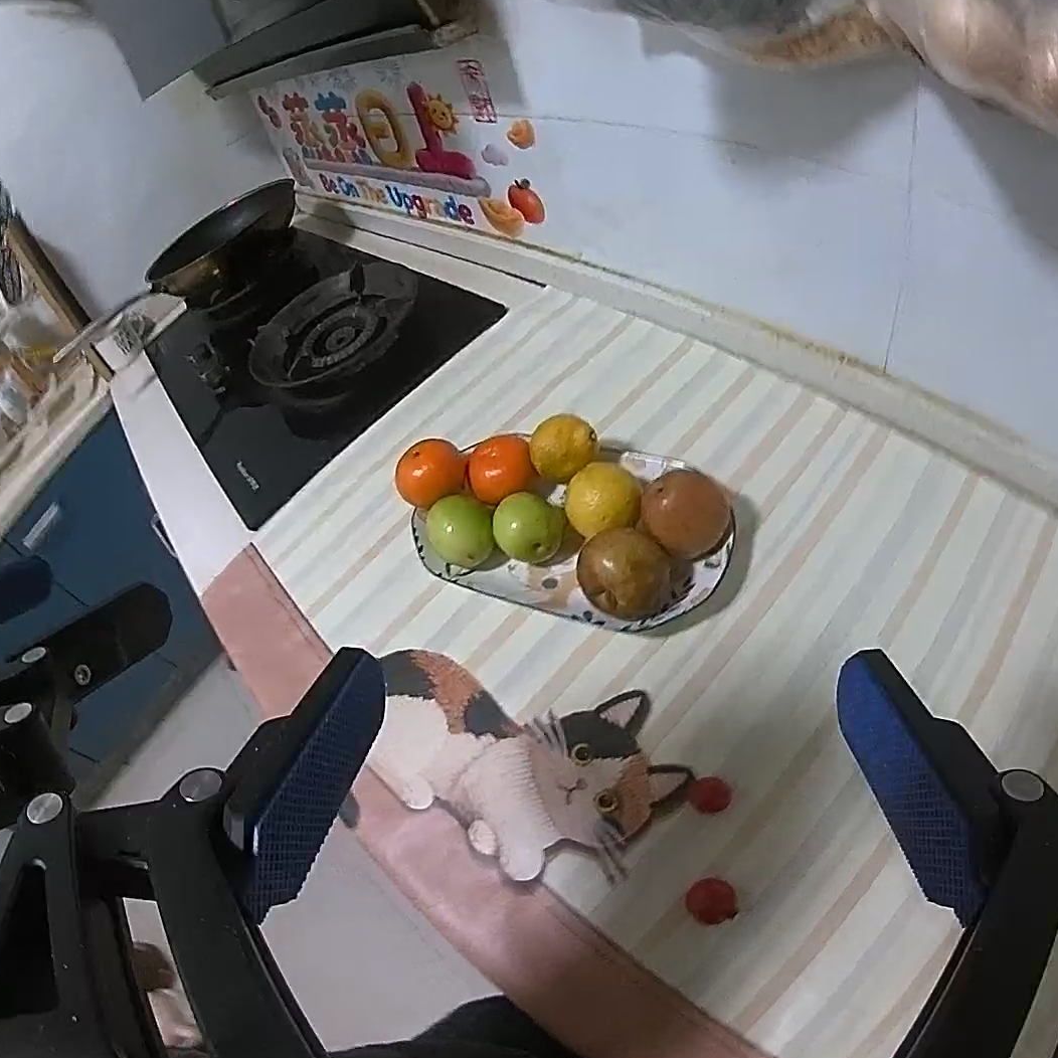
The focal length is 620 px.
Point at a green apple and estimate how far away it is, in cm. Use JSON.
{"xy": [525, 525], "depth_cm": 46.9}
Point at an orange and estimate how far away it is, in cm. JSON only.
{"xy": [430, 471], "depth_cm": 49.4}
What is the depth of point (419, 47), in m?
0.447
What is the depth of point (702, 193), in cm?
49.9
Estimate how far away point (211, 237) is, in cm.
93.3
